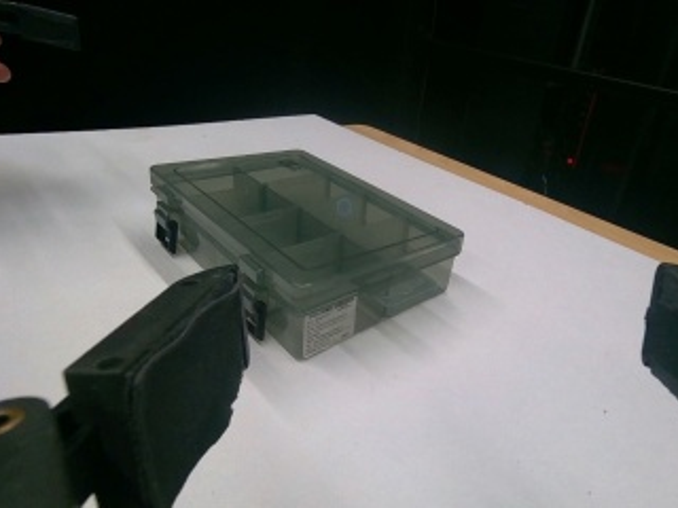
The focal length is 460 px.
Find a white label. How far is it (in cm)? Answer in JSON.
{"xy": [329, 322], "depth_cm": 25.0}
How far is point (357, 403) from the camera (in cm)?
23.0
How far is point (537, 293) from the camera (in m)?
0.34
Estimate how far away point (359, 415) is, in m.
0.22
